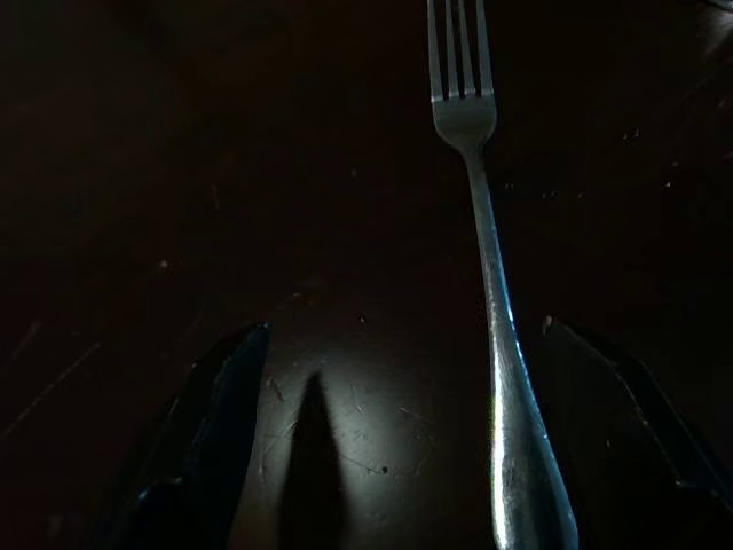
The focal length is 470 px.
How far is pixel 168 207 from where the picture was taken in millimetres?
162

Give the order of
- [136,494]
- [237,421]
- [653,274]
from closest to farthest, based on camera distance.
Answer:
[136,494], [237,421], [653,274]

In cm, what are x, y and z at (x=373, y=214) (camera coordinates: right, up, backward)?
(0.2, 1.9, -14.8)

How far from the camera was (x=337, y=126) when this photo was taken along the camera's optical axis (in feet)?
0.549

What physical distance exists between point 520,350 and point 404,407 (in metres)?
0.033

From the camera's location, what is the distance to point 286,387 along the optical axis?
0.128 meters

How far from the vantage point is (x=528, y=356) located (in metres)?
0.111

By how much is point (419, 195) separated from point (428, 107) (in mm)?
38

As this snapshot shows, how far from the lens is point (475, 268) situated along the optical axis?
0.440ft

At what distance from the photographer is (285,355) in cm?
13.2

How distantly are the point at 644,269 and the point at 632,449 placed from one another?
0.070 m

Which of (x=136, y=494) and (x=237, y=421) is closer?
(x=136, y=494)

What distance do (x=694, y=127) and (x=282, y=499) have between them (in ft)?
0.542

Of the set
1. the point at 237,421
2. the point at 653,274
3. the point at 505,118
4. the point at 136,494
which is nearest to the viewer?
the point at 136,494

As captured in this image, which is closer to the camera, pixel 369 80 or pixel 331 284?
pixel 331 284

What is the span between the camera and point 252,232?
0.501ft

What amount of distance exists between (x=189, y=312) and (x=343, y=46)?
12.0 cm

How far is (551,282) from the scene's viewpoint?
126mm

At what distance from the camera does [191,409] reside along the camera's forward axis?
7.2 centimetres

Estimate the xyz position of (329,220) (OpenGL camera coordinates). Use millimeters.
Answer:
(-13, 17, -150)

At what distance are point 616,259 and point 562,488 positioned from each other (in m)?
0.065

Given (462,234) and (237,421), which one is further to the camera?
(462,234)

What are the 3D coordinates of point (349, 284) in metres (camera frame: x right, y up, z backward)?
(-0.005, -0.003, -0.139)
